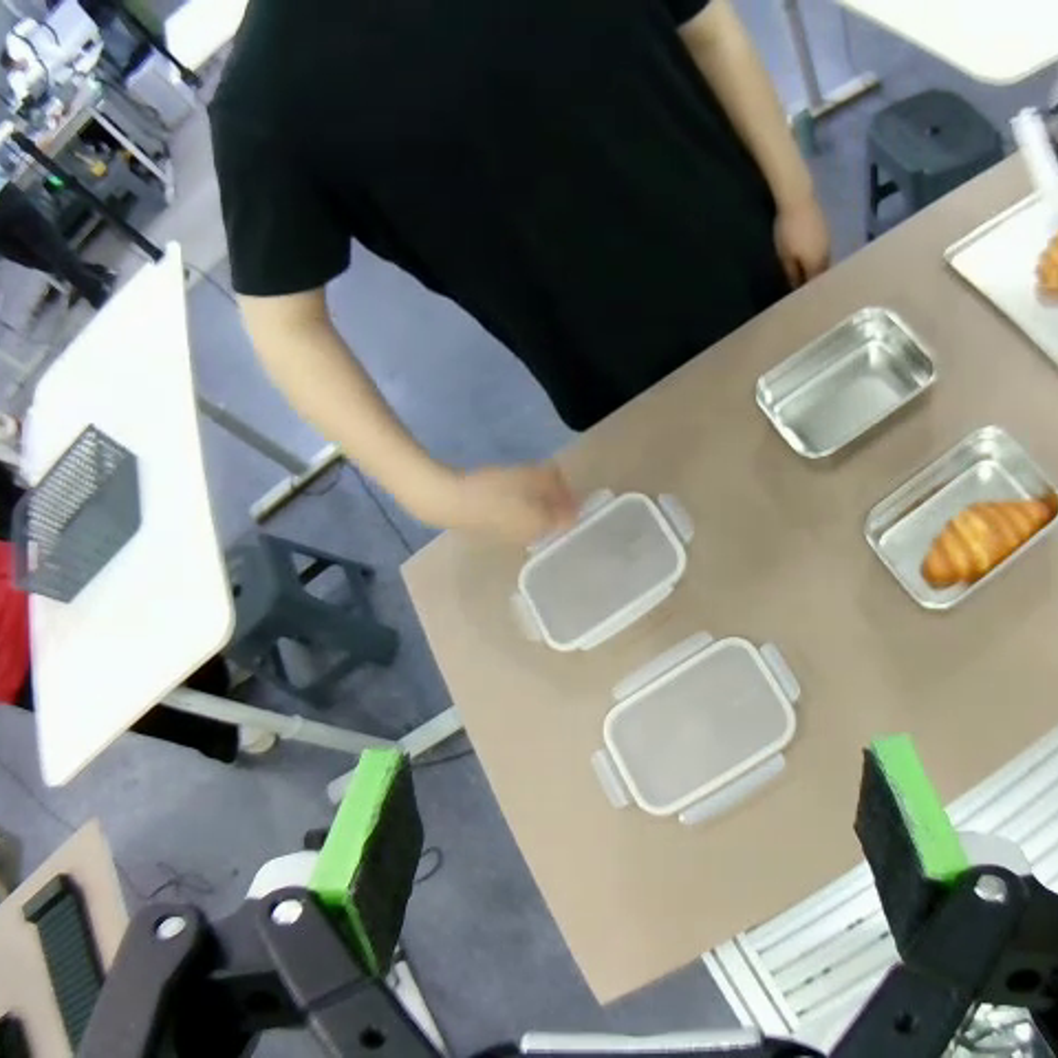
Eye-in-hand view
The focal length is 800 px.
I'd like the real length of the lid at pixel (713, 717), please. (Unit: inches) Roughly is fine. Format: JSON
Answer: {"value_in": 8}
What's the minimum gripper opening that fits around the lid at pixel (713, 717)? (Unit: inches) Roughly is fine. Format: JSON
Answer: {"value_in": 5}
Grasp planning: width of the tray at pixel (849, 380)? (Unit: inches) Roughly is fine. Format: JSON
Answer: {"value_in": 5}
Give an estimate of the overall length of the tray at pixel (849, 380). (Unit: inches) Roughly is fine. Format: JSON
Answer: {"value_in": 7}
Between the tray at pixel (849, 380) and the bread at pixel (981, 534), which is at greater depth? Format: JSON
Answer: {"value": "tray"}
